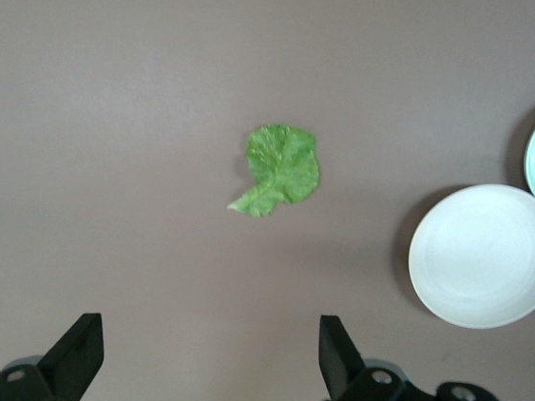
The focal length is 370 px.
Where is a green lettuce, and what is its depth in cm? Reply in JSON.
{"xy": [280, 150], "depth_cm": 57.7}
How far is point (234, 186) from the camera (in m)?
0.60
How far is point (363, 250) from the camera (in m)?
0.60
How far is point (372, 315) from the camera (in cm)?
61.3
